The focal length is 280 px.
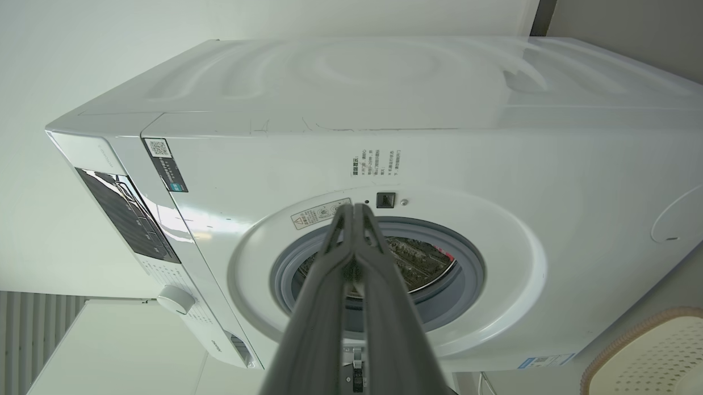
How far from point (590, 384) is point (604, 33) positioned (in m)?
0.669

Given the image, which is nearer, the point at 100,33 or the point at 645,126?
the point at 645,126

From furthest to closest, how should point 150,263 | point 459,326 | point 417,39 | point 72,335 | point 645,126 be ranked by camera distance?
1. point 72,335
2. point 417,39
3. point 459,326
4. point 150,263
5. point 645,126

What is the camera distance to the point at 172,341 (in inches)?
47.55

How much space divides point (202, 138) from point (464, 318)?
51.5cm

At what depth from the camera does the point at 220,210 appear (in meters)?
0.320

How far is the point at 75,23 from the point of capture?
26.20 inches

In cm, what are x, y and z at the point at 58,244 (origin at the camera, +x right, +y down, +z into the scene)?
(-124.8, 20.0, 113.1)

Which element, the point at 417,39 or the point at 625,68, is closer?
the point at 625,68

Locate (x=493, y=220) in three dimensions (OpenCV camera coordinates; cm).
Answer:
(18.0, 2.9, 35.5)

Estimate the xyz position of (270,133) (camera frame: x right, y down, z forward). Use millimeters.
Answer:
(-76, -60, 260)

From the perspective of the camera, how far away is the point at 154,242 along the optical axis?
0.366 metres

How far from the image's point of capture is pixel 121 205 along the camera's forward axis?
0.326 meters

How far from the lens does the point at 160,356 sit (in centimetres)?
115.8

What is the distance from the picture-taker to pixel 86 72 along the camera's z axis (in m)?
0.741

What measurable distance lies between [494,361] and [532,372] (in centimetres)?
32.7

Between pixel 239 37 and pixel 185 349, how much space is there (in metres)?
1.243

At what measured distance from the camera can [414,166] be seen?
0.280 metres

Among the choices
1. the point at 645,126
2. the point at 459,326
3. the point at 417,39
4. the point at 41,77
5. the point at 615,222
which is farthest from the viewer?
the point at 41,77

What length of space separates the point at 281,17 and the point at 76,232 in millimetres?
1186

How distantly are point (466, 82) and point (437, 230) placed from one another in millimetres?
199

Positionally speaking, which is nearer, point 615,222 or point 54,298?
point 615,222

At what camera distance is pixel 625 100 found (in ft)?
1.018
